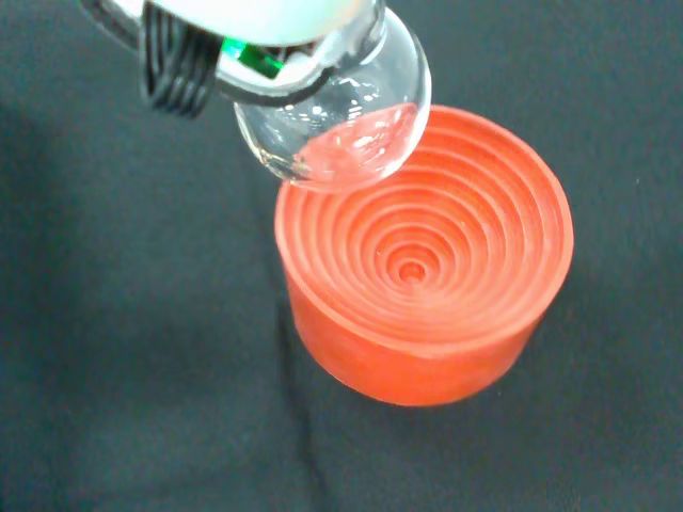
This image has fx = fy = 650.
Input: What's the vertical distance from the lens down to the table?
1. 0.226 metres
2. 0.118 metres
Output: 1.
